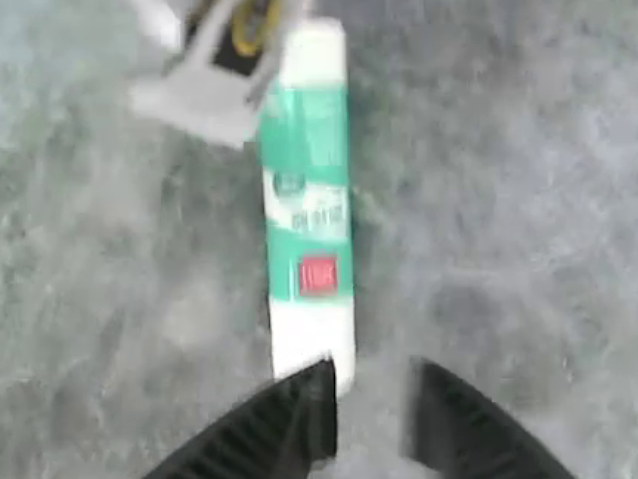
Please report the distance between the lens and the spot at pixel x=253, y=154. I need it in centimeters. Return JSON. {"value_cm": 16.7}
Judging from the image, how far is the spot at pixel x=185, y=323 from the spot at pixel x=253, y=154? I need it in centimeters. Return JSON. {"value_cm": 4.7}
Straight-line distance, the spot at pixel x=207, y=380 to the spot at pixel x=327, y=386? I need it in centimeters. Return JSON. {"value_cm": 7.2}
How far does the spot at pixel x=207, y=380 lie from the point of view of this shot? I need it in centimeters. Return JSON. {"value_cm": 18.1}
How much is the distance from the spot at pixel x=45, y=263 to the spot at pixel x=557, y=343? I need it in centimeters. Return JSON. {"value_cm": 13.4}
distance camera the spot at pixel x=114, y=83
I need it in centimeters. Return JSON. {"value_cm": 16.4}
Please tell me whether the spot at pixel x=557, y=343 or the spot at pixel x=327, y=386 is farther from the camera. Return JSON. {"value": "spot at pixel x=557, y=343"}
